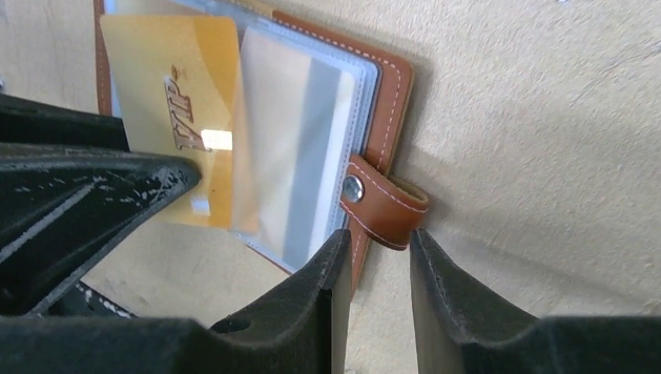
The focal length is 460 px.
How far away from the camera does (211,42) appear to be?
0.550 feet

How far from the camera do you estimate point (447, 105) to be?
144 millimetres

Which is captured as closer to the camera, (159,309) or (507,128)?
(507,128)

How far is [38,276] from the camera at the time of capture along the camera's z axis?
17.3 cm

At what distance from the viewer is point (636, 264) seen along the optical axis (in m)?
0.125

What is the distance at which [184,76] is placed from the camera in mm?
175

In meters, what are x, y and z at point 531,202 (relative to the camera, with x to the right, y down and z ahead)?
(0.064, 0.005, 0.138)

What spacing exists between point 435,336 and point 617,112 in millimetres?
83

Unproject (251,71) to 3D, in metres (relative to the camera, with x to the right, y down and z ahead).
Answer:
(-0.028, -0.041, 0.169)

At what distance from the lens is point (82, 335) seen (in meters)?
0.036

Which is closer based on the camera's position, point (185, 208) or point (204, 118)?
point (204, 118)

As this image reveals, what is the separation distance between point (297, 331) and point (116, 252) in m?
0.265

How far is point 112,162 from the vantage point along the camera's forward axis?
0.554 feet

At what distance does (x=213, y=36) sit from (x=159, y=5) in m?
0.040

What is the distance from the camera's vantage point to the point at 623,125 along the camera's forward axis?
116mm

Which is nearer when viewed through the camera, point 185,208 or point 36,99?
point 185,208

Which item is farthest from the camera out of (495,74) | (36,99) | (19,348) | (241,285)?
(36,99)

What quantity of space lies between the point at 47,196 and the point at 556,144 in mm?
165

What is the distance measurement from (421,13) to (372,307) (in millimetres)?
118

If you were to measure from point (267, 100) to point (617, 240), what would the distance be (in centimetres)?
12.5

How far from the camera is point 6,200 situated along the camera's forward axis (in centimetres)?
15.8

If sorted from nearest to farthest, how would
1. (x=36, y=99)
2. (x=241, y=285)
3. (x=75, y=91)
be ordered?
(x=241, y=285) < (x=75, y=91) < (x=36, y=99)

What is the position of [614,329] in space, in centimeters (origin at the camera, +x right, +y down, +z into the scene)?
(2.1, 1.1, 3.1)
